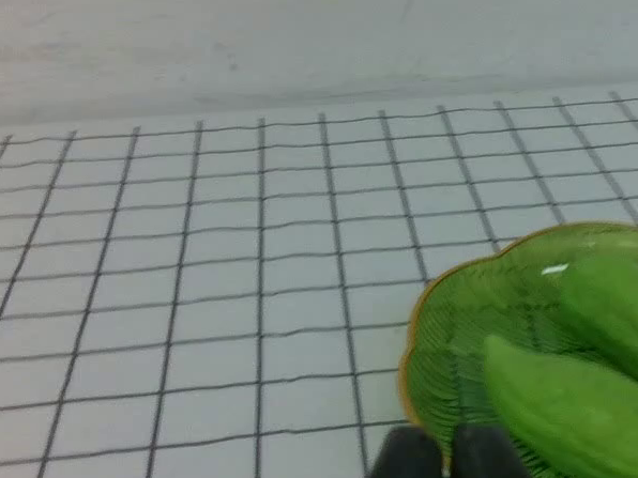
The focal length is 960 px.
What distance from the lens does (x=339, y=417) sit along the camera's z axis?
45.8 centimetres

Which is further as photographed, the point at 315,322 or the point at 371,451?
the point at 315,322

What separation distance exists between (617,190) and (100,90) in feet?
1.333

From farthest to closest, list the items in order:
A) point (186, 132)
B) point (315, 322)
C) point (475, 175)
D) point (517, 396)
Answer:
point (186, 132) > point (475, 175) > point (315, 322) > point (517, 396)

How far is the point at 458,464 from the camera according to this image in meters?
0.102

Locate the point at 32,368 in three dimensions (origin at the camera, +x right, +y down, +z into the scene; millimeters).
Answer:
(-145, 67, 515)

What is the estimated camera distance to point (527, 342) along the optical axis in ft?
1.593

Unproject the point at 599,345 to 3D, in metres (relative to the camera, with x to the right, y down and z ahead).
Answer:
(0.138, 0.053, 0.465)

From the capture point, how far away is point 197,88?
783mm

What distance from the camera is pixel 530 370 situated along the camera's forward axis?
40.7 centimetres

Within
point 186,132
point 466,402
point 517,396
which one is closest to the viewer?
point 517,396

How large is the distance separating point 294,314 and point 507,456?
17.05 inches

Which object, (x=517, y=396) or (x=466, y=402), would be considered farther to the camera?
(x=466, y=402)

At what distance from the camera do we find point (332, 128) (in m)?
0.746

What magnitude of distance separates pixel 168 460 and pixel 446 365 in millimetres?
135

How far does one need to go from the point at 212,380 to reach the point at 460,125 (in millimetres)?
334

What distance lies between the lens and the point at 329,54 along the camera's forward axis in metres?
0.769

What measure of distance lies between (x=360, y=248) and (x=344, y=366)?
0.116m

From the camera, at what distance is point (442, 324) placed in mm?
471

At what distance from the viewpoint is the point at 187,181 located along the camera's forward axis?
68.8cm

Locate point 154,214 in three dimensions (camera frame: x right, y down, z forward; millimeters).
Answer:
(-106, -16, 648)

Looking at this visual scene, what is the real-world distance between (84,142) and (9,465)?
1.156 ft

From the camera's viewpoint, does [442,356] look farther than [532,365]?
Yes
